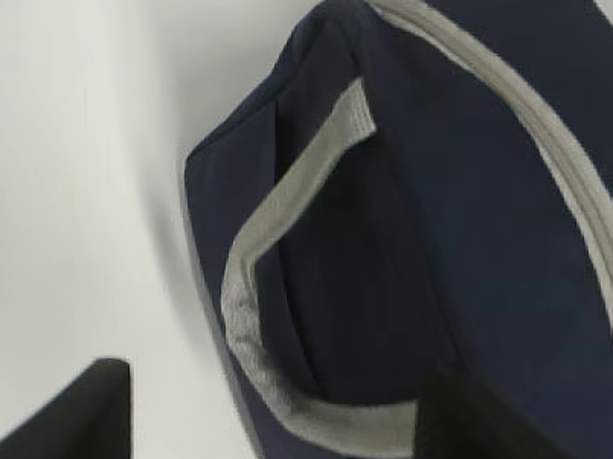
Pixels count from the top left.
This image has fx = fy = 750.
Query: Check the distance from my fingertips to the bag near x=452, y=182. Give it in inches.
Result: 5.6 in.
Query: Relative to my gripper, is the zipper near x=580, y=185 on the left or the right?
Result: Right.
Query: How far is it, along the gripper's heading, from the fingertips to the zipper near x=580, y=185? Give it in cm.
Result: 13.5 cm.
